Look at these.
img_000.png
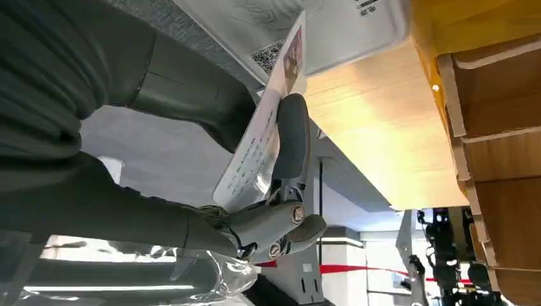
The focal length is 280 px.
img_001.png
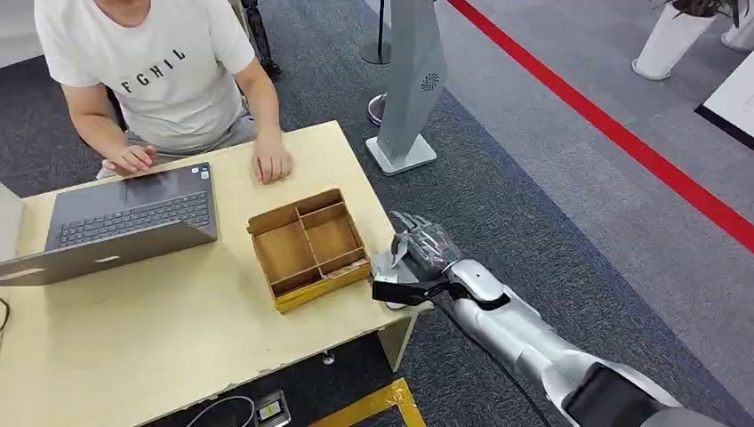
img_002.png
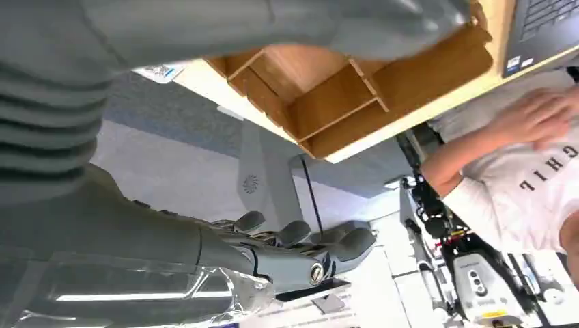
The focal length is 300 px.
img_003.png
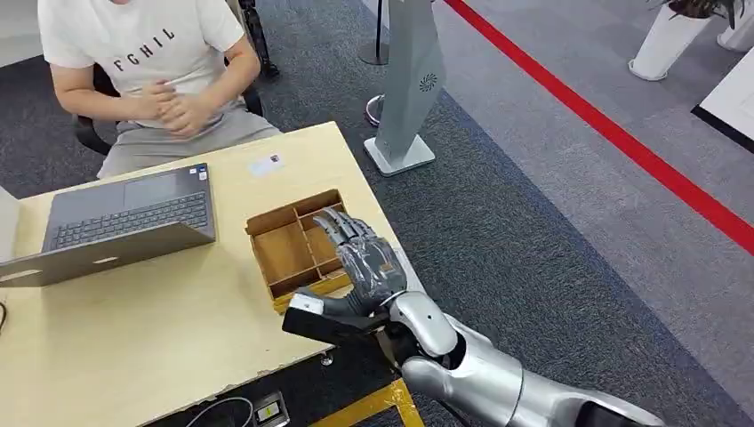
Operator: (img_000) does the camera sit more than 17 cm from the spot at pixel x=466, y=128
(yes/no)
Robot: No.
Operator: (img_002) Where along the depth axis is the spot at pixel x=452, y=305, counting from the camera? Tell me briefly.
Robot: Maybe 176.4 cm.
